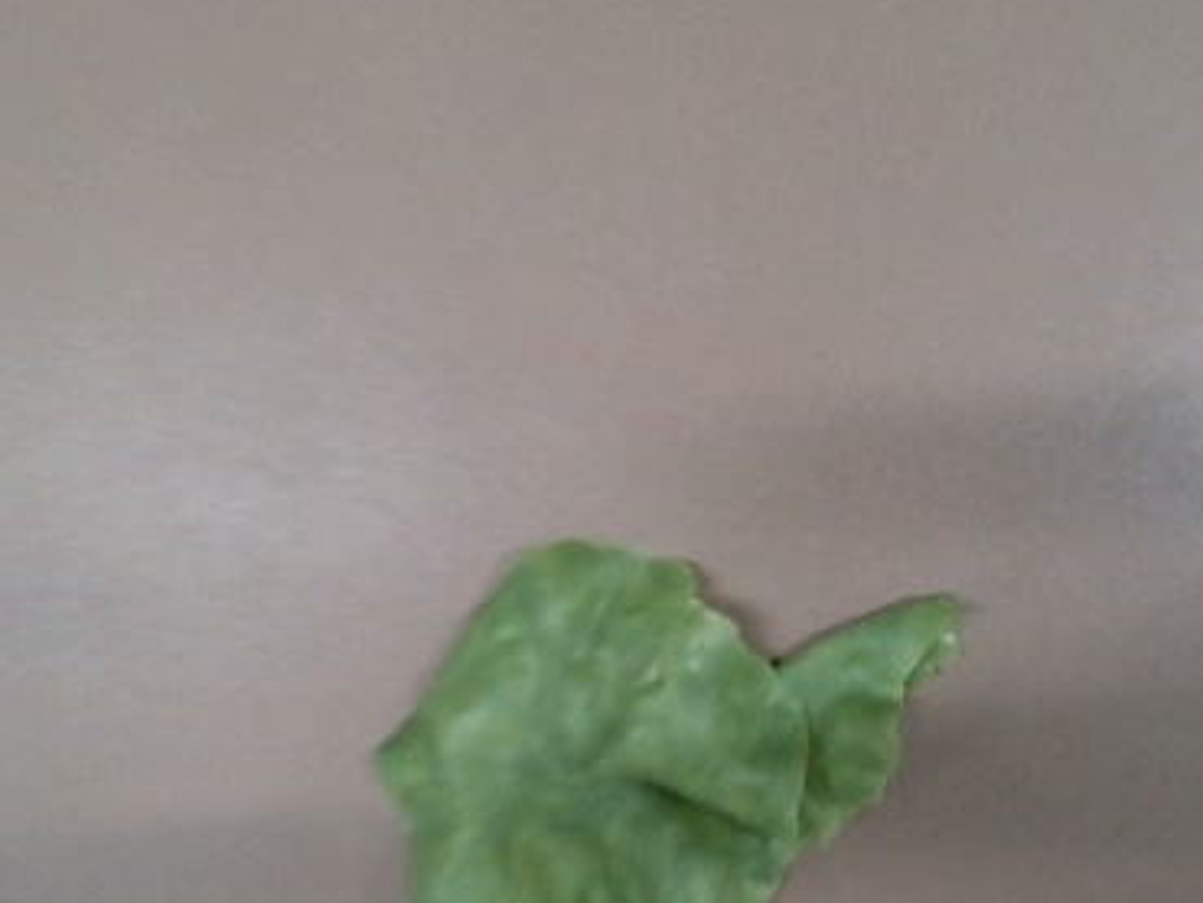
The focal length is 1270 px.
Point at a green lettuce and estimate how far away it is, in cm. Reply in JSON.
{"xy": [608, 777], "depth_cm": 28.1}
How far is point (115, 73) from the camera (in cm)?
28.9
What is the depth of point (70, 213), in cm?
29.1
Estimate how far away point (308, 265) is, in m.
0.290
